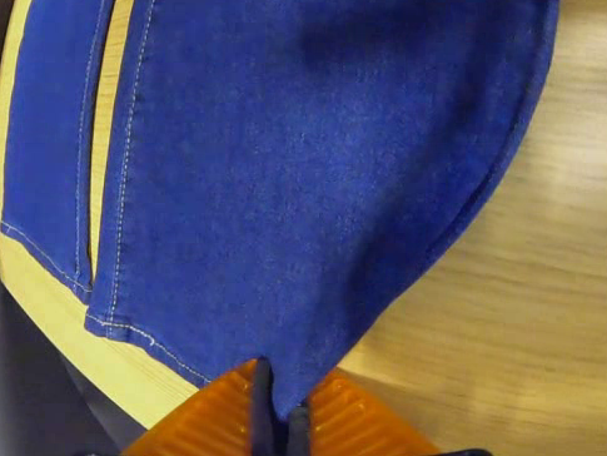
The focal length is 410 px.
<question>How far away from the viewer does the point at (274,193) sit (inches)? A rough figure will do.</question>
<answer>The camera is 5 in from the point at (274,193).</answer>
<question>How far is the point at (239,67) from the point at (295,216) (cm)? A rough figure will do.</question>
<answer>About 6 cm.</answer>
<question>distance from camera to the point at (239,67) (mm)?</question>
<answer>About 128 mm.</answer>
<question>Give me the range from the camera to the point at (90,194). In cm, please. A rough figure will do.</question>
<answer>The camera is 21 cm from the point at (90,194).</answer>
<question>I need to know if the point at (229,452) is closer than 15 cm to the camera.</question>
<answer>yep</answer>
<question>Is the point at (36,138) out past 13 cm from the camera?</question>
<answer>yep</answer>
